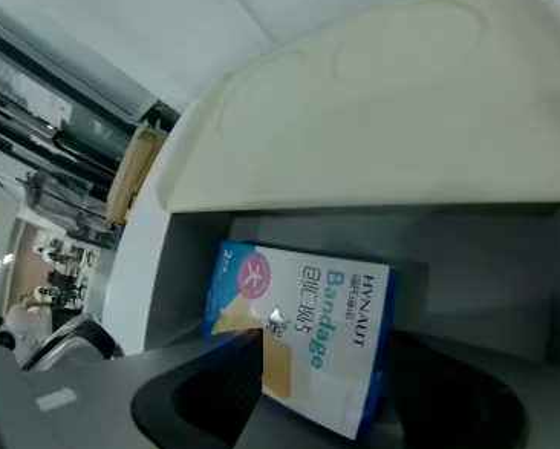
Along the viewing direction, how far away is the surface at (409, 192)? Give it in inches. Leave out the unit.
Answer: 2.3
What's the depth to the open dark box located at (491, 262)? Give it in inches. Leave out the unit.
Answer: 3.1
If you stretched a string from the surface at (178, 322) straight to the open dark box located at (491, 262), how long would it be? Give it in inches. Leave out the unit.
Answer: 8.3
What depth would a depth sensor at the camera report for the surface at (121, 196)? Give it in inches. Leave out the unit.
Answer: 23.6
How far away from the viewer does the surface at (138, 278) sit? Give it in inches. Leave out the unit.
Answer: 14.5
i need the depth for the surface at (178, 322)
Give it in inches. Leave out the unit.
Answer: 6.8
